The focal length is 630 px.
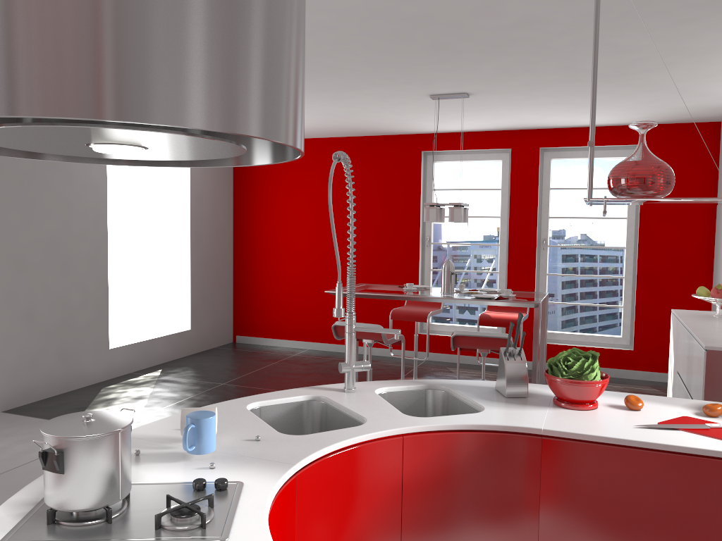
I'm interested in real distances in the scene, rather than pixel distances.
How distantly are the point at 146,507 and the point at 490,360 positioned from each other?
19.4 feet

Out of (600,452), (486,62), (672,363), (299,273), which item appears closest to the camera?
(600,452)

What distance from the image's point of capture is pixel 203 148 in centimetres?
108

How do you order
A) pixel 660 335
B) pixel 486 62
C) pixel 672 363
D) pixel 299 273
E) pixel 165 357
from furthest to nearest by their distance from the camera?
pixel 299 273
pixel 165 357
pixel 660 335
pixel 672 363
pixel 486 62

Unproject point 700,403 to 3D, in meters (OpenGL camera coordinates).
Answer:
(1.28, -0.50, -2.35)

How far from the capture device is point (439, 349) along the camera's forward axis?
23.6 feet

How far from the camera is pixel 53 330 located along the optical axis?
548 centimetres

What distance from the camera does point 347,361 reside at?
7.97ft

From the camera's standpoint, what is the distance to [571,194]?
22.0 ft

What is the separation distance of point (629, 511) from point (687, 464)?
0.23 metres

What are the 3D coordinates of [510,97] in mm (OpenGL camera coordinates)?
(1223, 1413, -5103)

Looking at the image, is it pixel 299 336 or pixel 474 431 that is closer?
pixel 474 431

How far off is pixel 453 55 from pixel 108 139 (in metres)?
3.25

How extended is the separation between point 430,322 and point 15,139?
21.4 feet

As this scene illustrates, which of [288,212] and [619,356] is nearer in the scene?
[619,356]

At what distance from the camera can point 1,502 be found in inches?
134

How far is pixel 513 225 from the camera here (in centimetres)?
681

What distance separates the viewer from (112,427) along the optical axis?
4.43 feet

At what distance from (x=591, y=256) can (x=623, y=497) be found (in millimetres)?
5061

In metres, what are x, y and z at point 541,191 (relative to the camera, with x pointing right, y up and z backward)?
(1.97, 0.86, -6.81)

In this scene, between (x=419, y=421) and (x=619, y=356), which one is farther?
(x=619, y=356)

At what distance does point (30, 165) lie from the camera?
519 centimetres

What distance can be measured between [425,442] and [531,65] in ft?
9.65
